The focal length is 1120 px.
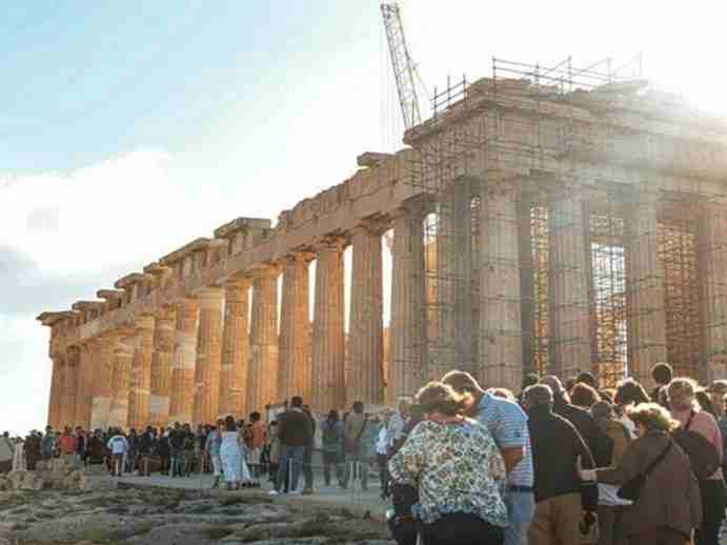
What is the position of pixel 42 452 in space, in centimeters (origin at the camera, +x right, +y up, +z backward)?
(-1124, -632, -3918)

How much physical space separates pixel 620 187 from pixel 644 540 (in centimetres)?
2416

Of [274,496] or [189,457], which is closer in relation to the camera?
[274,496]

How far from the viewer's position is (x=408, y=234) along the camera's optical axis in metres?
32.9

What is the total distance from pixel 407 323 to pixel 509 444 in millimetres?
24205

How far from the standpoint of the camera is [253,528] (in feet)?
53.2

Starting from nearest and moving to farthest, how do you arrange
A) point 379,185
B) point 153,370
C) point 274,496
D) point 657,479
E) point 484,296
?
1. point 657,479
2. point 274,496
3. point 484,296
4. point 379,185
5. point 153,370

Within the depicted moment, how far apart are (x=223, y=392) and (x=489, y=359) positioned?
57.3 feet

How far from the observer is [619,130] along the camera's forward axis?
31519mm

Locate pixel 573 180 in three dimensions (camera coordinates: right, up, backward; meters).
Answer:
(5.74, 2.51, -30.52)

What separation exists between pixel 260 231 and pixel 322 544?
28.5m

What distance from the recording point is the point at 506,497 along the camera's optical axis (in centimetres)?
842

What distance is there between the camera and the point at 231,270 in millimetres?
43654

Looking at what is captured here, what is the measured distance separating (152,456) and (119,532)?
18918 millimetres

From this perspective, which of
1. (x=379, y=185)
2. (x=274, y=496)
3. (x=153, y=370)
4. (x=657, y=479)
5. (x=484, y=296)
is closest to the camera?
(x=657, y=479)

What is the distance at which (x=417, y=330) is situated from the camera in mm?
32407

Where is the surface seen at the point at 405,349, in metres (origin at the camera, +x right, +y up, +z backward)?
(1.21, -2.22, -32.13)

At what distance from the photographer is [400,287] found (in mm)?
32751

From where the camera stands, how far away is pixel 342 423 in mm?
24844

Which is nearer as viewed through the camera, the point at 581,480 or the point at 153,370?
the point at 581,480

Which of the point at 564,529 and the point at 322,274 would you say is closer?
the point at 564,529

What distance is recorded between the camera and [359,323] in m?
34.9

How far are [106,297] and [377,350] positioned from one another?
2555 centimetres
